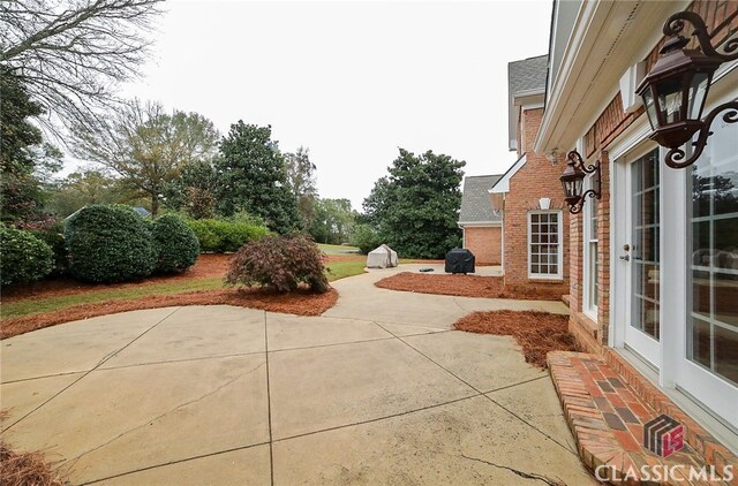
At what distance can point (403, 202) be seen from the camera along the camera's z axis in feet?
69.1

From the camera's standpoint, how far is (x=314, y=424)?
2.07 meters

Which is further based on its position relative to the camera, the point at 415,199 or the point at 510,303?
the point at 415,199

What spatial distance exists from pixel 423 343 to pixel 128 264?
8.74m

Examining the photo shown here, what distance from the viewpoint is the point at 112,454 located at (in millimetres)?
1766

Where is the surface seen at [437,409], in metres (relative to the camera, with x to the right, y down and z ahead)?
(0.56, 1.37, 2.25)

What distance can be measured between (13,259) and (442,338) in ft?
30.2

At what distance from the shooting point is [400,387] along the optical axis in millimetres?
2602

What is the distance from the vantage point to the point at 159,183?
795 inches

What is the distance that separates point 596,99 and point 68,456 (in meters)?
5.43

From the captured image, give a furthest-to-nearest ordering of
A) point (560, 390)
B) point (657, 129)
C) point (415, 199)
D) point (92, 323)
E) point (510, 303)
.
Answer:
point (415, 199)
point (510, 303)
point (92, 323)
point (560, 390)
point (657, 129)

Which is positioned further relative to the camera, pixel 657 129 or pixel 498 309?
pixel 498 309

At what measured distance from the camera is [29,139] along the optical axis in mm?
9086

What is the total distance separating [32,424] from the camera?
207 centimetres

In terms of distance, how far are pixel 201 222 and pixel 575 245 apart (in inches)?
564

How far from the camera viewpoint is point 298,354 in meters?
3.39

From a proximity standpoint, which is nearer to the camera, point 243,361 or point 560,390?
point 560,390

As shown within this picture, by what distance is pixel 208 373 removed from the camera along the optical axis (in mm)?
2875

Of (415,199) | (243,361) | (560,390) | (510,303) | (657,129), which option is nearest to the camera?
(657,129)

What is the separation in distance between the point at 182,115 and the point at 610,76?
1040 inches

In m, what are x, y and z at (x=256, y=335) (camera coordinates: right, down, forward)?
(-1.66, 1.37, 4.03)

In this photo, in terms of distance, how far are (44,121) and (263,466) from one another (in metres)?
11.0

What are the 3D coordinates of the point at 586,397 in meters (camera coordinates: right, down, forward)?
(1.70, 1.21, 2.14)
